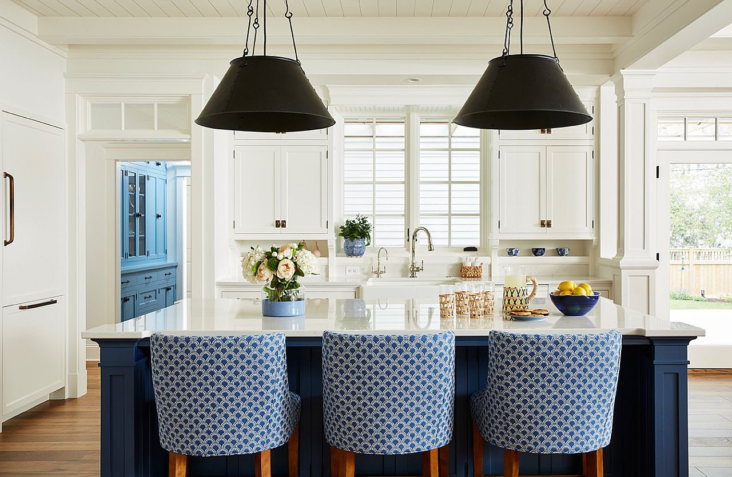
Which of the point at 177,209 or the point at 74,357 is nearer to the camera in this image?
the point at 74,357

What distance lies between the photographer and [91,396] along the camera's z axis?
456 cm

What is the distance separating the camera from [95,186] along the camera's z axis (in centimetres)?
571

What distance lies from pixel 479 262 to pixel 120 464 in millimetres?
3488

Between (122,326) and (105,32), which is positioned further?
(105,32)

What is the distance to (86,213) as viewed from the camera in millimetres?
5766

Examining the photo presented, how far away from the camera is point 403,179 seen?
5.48 m

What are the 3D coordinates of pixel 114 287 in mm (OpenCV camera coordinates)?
(-2543, 495, 5805)

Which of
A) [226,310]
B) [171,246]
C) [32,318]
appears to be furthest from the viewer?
[171,246]

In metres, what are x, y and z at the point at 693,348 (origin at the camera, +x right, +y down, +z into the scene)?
(2.92, 0.98, 5.11)

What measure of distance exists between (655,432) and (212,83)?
3904mm

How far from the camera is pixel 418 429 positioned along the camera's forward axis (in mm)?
2148

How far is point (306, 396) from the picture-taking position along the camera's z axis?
270 cm

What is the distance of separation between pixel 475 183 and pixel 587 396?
352 cm

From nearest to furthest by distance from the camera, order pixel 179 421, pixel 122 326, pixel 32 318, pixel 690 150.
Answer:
pixel 179 421, pixel 122 326, pixel 32 318, pixel 690 150

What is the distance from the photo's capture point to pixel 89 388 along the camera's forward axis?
15.8 feet

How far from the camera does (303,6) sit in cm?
412

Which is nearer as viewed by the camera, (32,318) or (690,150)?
(32,318)

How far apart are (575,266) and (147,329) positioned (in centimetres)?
397

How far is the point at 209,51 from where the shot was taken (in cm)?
458

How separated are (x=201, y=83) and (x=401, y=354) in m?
3.33

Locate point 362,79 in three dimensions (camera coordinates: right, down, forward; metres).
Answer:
(-0.03, -1.32, 4.76)

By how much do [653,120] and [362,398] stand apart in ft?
13.8
